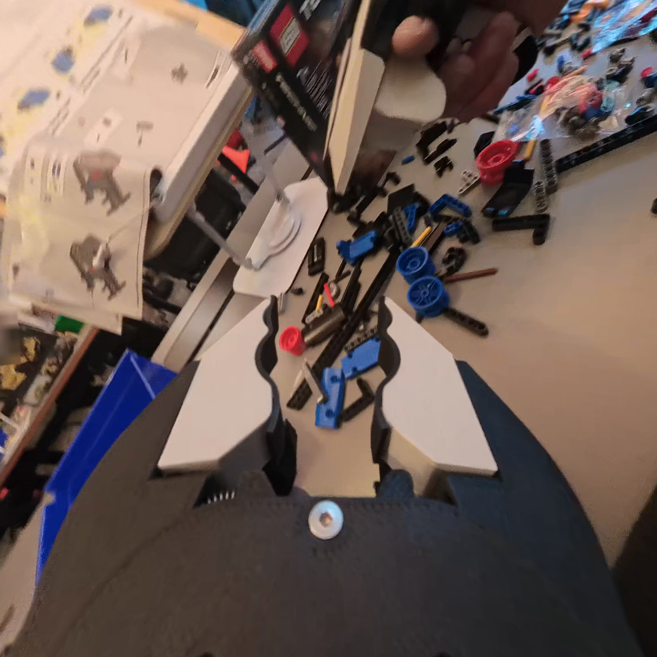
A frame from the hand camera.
Which is closest to the camera between the spot at pixel [90, 377] and the spot at pixel [373, 53]? the spot at pixel [373, 53]
Give me the range from the camera to the spot at pixel [310, 355]. 12.4 in
Quick one: depth of the spot at pixel [549, 129]? 9.5 in
